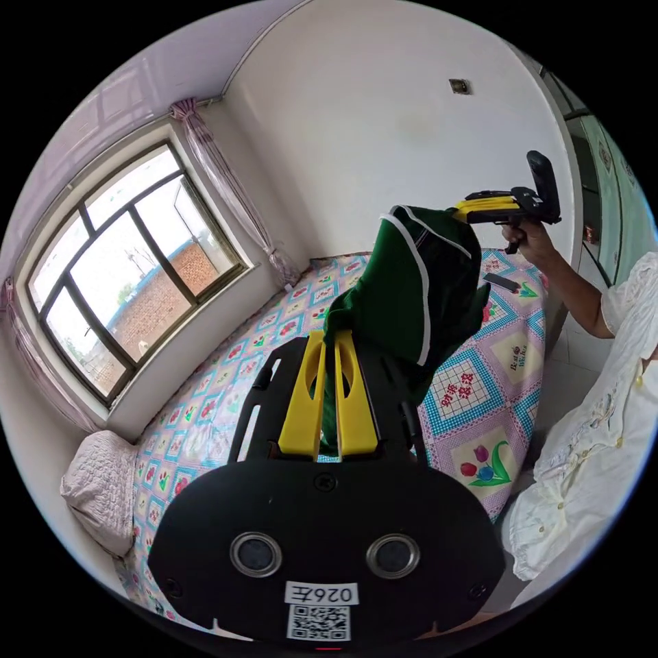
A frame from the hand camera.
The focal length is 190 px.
How far into the scene is the spot at pixel 236,258, counting from the camera?
A: 3.98 m B: 1.96 m
B

How much farther into the scene does the spot at pixel 212,359 lie than the spot at pixel 475,371?
A: 1.14 m B: 0.57 m
A

With the spot at pixel 210,467 as zero, what's the depth of the spot at pixel 192,404?
A: 0.52 m B: 0.27 m
A

So how far away from us is the spot at pixel 297,216 in this picture?
A: 1.88 m B: 3.70 m
A

Let me know the depth of the spot at pixel 188,317.
A: 1.72 m B: 1.15 m C: 0.77 m D: 0.51 m
A

Report the point-to-point distance between the spot at pixel 188,317 and the spot at pixel 236,258.
A: 0.85 m B: 1.77 m C: 3.66 m
A

